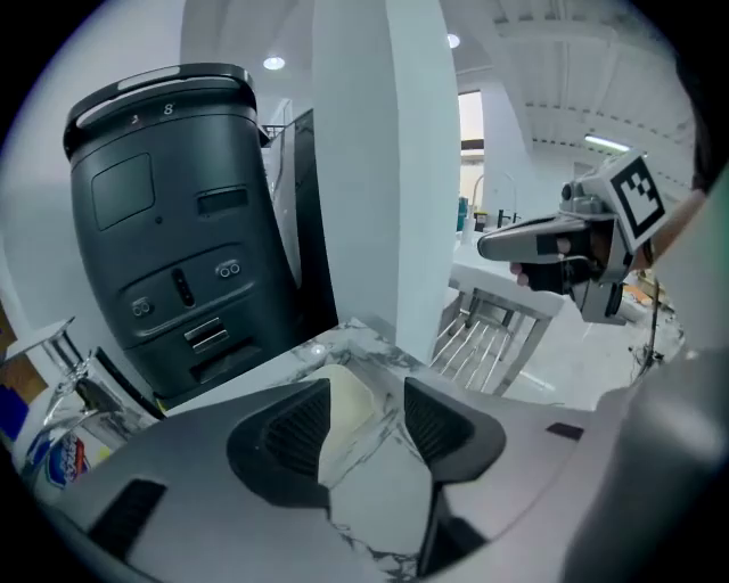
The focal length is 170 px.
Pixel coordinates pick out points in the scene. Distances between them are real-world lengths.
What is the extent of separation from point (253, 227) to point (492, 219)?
411.0cm

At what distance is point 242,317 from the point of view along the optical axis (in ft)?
1.301

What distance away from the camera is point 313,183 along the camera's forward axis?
0.517 metres

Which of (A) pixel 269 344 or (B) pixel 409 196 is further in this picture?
(A) pixel 269 344

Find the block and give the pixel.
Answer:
(347, 402)

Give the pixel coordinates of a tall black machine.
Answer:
[172, 229]

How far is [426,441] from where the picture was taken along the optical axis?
6.8 cm

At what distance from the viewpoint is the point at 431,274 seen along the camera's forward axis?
1.108 ft

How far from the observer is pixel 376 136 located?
19.3 cm

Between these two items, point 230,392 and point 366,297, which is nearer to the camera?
point 230,392

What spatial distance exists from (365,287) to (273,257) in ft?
0.925

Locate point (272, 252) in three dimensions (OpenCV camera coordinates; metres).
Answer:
(-0.258, -0.112, 0.432)

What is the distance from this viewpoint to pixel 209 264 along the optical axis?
308 mm

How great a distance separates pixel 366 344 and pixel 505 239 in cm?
17.5

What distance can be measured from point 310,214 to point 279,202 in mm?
260

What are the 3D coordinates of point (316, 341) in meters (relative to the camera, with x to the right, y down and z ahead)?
(-0.060, 0.057, 0.195)

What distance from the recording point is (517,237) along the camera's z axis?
0.120m

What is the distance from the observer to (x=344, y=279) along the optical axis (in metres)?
0.397

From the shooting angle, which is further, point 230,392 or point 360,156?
point 360,156
